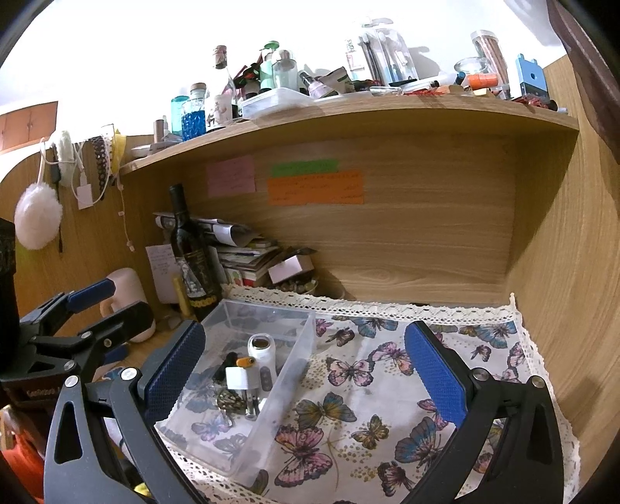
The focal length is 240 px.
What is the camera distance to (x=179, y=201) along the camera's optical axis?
1.312 ft

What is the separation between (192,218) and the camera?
443 mm

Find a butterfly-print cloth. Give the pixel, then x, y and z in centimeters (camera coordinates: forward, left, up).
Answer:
(388, 388), at (27.6, -11.4, -17.7)

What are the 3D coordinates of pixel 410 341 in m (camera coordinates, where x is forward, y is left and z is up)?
(0.102, -0.051, -0.040)

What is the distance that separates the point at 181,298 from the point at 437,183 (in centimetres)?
58.3

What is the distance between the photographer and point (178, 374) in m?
0.079

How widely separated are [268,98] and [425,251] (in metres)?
0.391

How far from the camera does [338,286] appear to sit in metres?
0.533

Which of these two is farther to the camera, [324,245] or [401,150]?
[324,245]

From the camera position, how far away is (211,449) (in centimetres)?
20.1

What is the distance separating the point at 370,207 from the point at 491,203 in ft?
0.815

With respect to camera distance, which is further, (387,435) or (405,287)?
(405,287)

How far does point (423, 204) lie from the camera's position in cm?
40.4

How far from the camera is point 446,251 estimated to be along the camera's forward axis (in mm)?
416

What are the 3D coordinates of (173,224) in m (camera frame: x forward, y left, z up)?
(0.475, 0.289, 0.073)

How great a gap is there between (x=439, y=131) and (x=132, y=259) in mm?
662

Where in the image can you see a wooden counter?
[550, 310]

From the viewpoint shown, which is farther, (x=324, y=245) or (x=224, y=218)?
(x=224, y=218)

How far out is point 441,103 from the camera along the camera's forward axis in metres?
0.168
